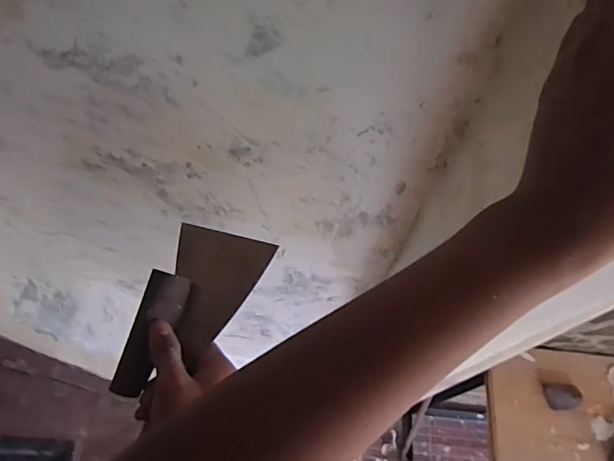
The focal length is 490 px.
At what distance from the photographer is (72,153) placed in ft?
2.024

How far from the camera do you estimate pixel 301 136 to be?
55.1 centimetres

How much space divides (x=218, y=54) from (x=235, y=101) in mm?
64

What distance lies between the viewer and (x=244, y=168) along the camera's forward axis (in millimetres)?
617

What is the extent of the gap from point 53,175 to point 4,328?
12.68 inches

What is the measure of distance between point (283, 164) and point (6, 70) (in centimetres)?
31.7

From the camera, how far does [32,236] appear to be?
2.753 feet

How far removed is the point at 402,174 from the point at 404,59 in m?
0.200

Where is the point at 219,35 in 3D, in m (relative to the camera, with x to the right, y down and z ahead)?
(-0.078, -0.172, 0.426)

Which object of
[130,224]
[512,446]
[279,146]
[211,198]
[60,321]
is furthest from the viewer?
[512,446]

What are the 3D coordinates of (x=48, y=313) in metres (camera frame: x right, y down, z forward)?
(-0.518, 0.165, 0.941)

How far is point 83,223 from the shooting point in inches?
34.13

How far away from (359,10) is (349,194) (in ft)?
0.993

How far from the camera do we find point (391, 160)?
585mm

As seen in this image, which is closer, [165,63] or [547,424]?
[165,63]

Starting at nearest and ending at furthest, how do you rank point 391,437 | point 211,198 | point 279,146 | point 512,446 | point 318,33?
point 318,33 → point 279,146 → point 211,198 → point 512,446 → point 391,437

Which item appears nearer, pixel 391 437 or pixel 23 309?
pixel 23 309

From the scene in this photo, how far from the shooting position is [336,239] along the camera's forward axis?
0.795 m

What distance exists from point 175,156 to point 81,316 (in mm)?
719

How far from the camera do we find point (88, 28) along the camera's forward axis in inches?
16.60

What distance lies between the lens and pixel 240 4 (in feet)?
1.292

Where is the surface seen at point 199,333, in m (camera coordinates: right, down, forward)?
(-0.087, 0.083, 0.388)

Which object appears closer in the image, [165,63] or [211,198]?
[165,63]
